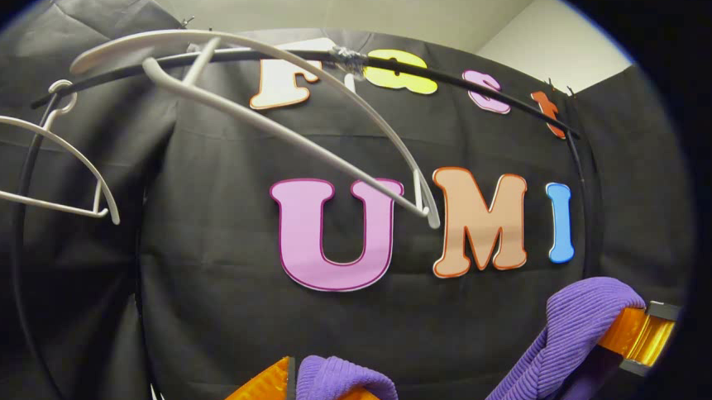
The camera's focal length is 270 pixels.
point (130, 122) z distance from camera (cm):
40.5
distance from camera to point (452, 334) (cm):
53.6
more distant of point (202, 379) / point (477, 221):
point (477, 221)
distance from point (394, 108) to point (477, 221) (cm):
37.8
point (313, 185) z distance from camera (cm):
58.4
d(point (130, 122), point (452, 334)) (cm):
93.9
